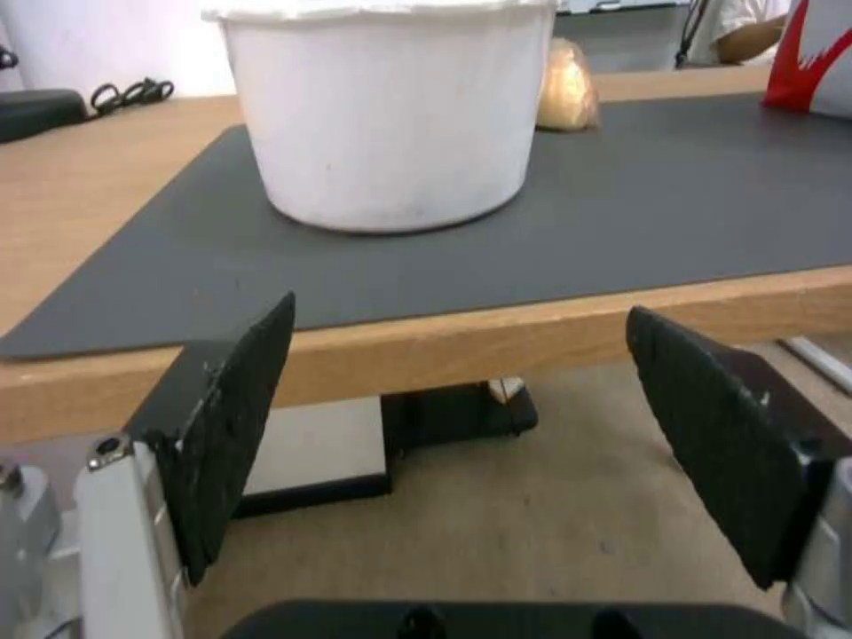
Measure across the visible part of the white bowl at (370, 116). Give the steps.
Physical size ≈ 17.8 cm
Endpoints: (243, 116), (535, 116)
Size in pixels = 535 - 243 = 292 px
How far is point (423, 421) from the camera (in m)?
1.231
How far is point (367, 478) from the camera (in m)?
1.113
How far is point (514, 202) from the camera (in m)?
0.304
